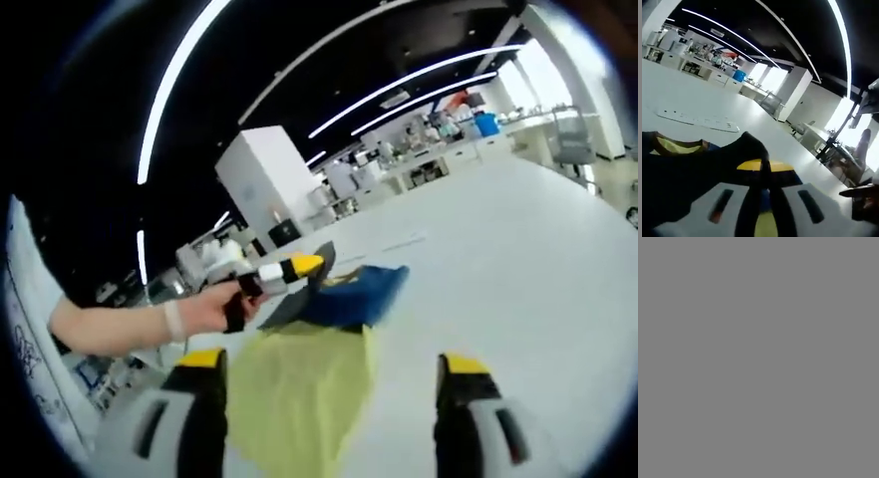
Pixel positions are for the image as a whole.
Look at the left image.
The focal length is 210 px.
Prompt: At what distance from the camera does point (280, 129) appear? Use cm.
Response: about 327.1 centimeters

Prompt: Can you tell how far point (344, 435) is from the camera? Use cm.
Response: about 15.4 centimeters

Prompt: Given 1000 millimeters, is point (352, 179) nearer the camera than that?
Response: no

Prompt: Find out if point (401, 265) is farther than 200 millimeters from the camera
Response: yes

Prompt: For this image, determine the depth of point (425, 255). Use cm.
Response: about 38.6 centimeters

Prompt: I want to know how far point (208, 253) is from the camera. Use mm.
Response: about 299 millimeters

